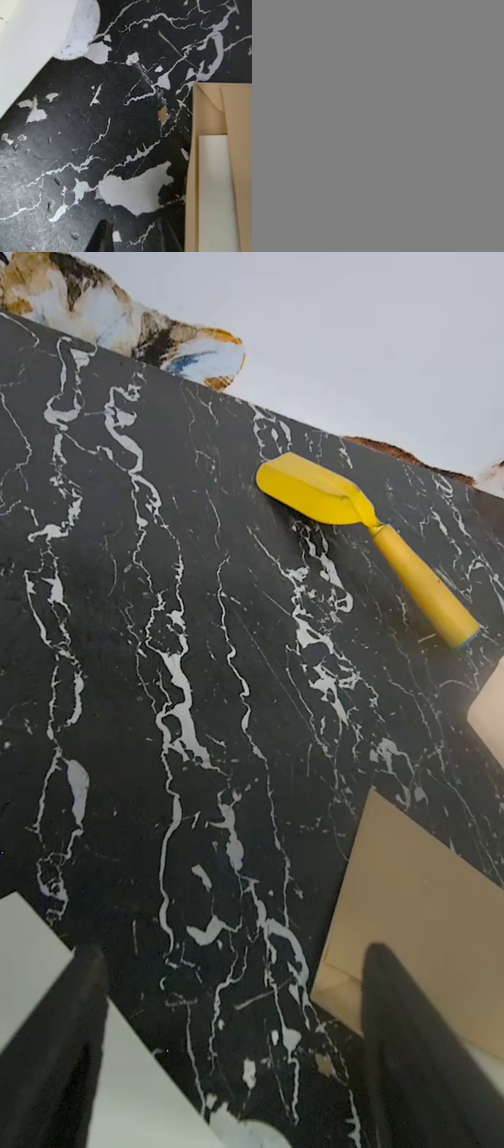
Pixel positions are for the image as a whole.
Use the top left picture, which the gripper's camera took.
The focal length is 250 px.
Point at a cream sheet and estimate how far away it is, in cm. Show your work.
Location: (217, 211)
Endpoints: (198, 225), (236, 221)
Apparent size = √((236 − 198)² + (225 − 221)²) = 38 px
Physical size ≈ 2.1 cm
Depth = focal length × physical size ÷ apparent size = 250 × 2.1 ÷ 38 = 13.8 cm
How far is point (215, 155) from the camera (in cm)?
13.4
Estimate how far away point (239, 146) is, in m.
0.14
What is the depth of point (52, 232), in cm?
13.0
